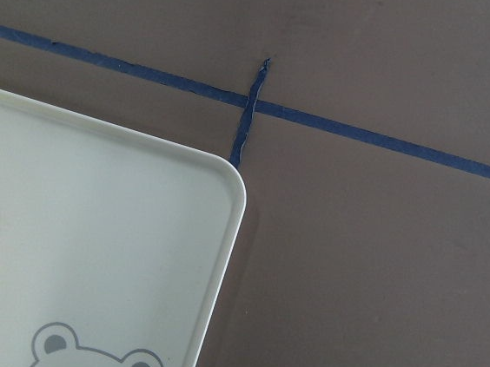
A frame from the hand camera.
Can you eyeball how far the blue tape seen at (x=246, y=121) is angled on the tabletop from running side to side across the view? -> Approx. 74 deg
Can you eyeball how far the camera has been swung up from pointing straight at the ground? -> Approx. 5 deg
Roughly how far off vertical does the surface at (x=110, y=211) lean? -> Approx. 90 deg
